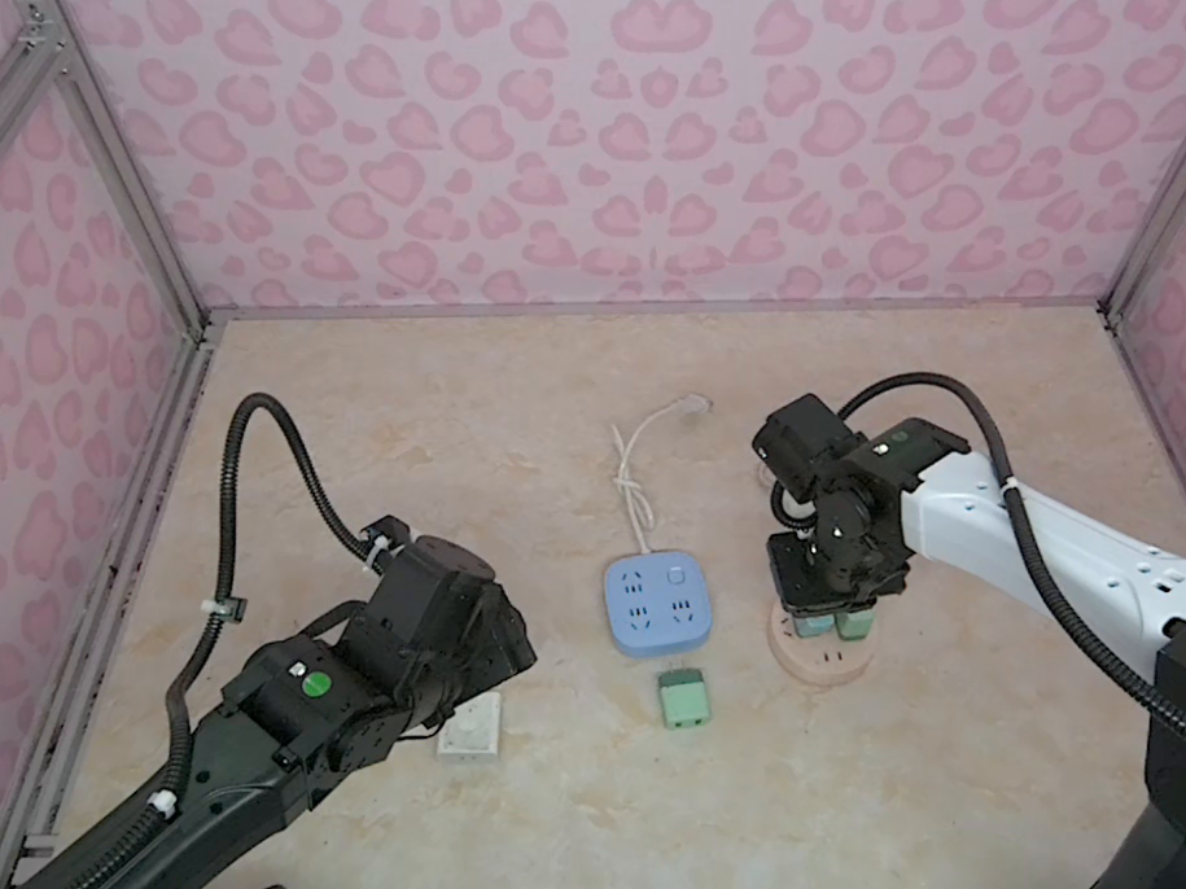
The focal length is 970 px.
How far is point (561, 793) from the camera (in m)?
0.858
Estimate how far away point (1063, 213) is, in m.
1.162
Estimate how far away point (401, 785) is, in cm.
86.5
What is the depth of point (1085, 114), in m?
1.057
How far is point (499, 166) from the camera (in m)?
1.104
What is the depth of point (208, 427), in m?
1.139
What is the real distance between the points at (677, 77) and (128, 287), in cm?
67.6
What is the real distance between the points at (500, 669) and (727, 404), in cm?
52.6
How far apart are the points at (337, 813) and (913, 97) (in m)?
0.912
